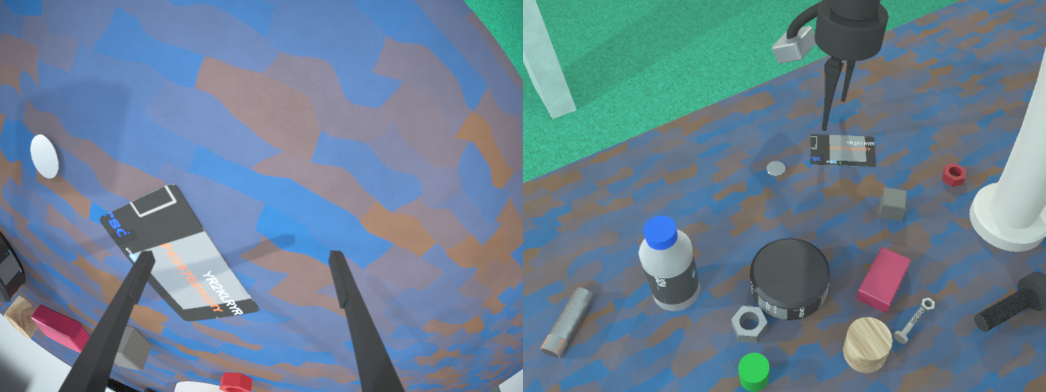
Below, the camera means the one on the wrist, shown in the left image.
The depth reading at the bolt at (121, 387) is 23.3 centimeters.
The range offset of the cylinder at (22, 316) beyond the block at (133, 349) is 2.5 centimeters.
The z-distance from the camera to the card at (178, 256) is 11.9 centimeters.
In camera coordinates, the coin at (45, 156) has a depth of 9.7 centimeters.
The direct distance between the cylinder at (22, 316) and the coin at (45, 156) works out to 24.2 centimeters.
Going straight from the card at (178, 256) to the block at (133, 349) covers 11.0 centimeters.
